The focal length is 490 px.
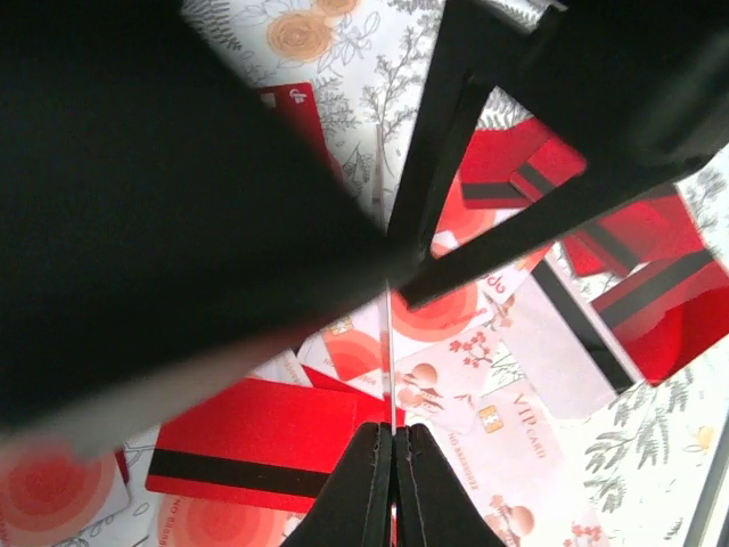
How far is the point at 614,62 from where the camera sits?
0.061m

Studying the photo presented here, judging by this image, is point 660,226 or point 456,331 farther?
point 660,226

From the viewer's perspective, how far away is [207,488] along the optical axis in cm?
21.9

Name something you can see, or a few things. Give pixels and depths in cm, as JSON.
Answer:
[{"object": "white VIP card", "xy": [516, 427], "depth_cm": 23.6}]

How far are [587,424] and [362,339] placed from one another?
0.119 meters

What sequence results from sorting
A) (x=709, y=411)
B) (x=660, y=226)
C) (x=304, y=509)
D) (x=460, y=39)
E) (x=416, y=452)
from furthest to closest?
(x=660, y=226) → (x=709, y=411) → (x=304, y=509) → (x=460, y=39) → (x=416, y=452)

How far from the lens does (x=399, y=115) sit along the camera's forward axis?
295mm

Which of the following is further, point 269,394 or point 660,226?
point 660,226

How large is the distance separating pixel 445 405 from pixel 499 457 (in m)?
0.035

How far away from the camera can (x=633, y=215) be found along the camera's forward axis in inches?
11.00

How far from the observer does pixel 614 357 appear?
0.824 feet

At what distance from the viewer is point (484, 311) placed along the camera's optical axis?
0.254 metres

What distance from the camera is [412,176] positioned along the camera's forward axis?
13.1 centimetres

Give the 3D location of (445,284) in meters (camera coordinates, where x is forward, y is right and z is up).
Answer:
(0.135, 0.022, -0.003)

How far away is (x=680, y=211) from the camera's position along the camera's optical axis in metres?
0.283

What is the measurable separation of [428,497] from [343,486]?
0.040 ft

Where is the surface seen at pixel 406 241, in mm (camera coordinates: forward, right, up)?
(141, 12, 9)

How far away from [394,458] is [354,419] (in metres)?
0.153
